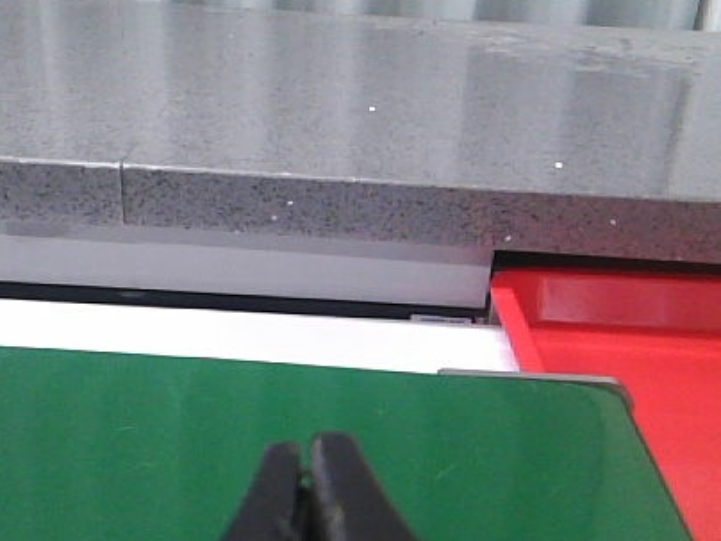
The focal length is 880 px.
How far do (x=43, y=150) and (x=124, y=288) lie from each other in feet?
0.322

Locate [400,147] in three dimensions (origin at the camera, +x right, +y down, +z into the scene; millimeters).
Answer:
(25, -79, 563)

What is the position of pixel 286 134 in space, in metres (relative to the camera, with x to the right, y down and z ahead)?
(-0.048, -0.088, 0.570)

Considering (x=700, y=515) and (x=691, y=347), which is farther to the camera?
(x=691, y=347)

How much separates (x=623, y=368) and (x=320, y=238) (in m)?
0.192

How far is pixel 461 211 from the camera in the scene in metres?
0.511

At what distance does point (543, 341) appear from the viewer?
54.0cm

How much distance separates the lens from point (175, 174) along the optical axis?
49.8cm

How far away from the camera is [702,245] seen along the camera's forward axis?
52.2cm

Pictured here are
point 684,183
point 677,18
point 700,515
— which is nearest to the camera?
point 700,515

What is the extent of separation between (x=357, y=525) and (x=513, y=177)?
0.451m

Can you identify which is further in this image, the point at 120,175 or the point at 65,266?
the point at 65,266

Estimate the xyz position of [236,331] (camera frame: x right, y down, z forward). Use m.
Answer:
(-0.075, 0.037, 0.526)

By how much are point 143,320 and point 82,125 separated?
135 mm

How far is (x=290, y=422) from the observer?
0.327m

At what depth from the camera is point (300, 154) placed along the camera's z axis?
538 millimetres

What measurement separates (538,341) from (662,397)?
76 millimetres

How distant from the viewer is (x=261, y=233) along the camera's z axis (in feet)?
1.689

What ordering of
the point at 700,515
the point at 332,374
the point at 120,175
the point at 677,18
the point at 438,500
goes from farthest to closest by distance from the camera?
the point at 677,18 > the point at 120,175 > the point at 700,515 > the point at 332,374 > the point at 438,500

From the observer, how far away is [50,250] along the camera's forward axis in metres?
0.533

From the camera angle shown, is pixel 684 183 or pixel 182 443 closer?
pixel 182 443

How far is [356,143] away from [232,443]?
292 mm

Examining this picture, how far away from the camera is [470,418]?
13.36 inches
